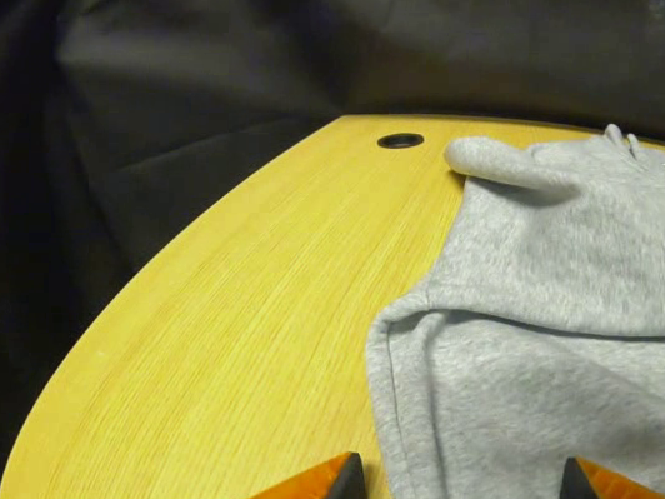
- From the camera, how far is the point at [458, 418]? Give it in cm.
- 13.4 centimeters
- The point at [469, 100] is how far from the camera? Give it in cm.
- 47.2 centimeters
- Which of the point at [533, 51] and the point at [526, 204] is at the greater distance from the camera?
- the point at [533, 51]
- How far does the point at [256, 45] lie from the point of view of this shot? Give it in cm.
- 49.7 centimeters
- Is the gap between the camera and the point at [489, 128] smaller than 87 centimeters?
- yes
